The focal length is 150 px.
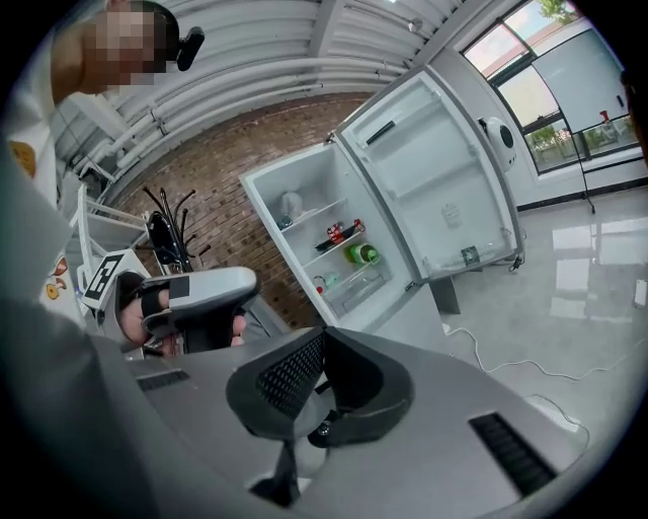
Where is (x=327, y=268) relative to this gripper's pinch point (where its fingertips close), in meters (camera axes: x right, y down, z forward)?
(0.024, 0.028, 0.943)

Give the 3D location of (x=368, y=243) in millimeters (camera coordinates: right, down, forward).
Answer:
(237, -69, 824)

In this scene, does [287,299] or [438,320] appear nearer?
[438,320]

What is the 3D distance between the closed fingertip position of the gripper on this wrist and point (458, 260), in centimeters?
62.9

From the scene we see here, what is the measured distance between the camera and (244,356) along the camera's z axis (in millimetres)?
58

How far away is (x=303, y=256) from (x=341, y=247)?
0.873ft

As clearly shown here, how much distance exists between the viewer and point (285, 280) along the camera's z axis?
3.595 feet

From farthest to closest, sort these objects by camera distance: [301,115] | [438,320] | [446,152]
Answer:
[301,115], [438,320], [446,152]

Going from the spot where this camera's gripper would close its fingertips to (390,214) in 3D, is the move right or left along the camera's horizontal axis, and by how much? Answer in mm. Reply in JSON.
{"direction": "right", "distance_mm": 284}

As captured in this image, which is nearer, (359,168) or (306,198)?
(359,168)

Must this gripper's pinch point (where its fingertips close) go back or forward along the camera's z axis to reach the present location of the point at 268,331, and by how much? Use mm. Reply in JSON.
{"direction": "forward", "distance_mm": 506}

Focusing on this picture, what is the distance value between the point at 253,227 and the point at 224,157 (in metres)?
0.678

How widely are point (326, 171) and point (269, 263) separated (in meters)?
0.720

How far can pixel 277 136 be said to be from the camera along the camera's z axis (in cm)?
112.9

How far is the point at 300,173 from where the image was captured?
2.320ft

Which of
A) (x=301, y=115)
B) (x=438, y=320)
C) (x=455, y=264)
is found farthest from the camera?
(x=301, y=115)

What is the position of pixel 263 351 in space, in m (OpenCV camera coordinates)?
(-0.030, 0.047, 0.065)

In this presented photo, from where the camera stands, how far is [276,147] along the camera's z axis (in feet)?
3.686

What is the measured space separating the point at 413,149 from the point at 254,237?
1062 millimetres

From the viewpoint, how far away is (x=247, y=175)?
53.6 centimetres

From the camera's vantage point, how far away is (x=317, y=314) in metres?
1.142

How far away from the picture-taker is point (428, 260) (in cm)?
58.1

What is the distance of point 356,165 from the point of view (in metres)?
0.599

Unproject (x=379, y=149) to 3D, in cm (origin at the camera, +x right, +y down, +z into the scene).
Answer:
(21.0, -41.5, 50.7)

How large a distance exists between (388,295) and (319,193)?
0.802 m

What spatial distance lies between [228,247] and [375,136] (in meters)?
1.092
